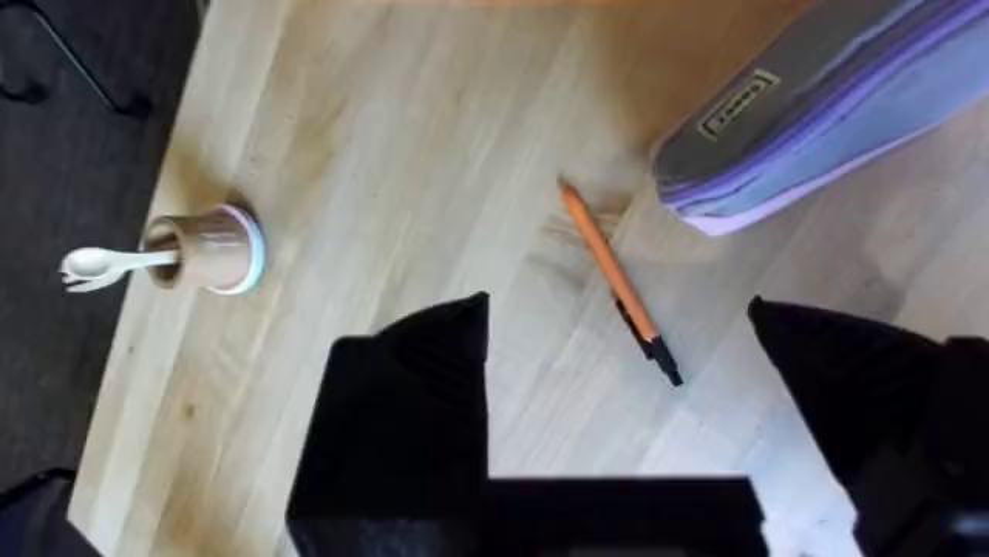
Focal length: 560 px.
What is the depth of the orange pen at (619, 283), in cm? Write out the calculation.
Real size ≈ 15.3 cm
Edges: (562, 181), (676, 385)
Size in pixels = √((676 - 562)² + (385 - 181)²) = 234 px
Depth = focal length · real size / size in pixels = 560 · 15.3 / 234 = 36.6 cm
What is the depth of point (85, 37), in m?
1.540
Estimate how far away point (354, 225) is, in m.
0.453
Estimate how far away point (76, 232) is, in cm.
168.4
